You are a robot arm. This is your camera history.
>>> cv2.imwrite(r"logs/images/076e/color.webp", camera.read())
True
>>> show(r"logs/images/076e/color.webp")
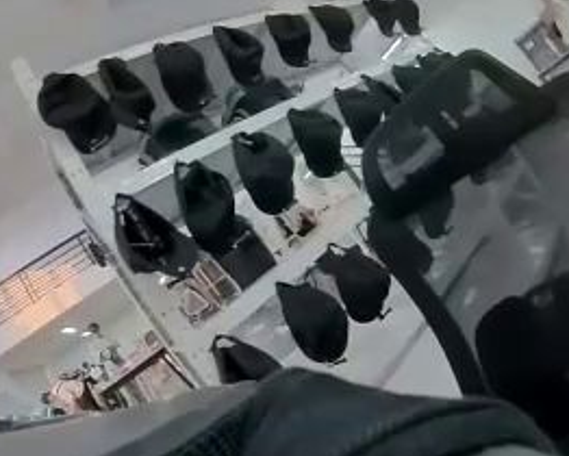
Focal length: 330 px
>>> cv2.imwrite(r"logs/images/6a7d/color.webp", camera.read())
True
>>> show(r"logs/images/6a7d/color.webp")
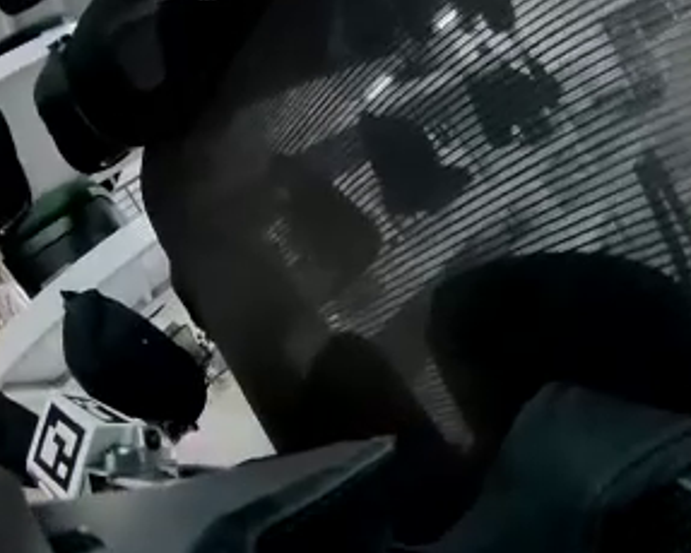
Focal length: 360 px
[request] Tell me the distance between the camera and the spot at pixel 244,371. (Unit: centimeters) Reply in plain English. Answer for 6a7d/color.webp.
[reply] It's 34.8cm away.
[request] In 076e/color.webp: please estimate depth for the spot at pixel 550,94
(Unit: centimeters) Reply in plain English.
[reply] Close to 39.6cm.
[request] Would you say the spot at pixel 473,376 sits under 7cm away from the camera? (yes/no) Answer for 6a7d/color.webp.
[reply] no
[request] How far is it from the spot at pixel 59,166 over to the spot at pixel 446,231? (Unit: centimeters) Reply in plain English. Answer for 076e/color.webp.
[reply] Looks like 96.2cm.
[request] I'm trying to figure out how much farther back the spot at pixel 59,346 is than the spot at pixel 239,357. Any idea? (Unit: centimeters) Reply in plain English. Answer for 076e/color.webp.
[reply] About 470.0cm further away.
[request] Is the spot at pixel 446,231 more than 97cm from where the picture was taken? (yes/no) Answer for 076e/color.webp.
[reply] no
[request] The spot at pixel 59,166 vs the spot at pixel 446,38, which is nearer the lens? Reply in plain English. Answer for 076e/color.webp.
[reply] The spot at pixel 59,166 is closer.
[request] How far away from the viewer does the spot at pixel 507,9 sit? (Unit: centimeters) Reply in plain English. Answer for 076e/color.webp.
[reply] About 380.4cm from the camera.
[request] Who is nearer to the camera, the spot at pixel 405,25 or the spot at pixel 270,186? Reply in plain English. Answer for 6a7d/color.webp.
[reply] Looks like the spot at pixel 405,25.
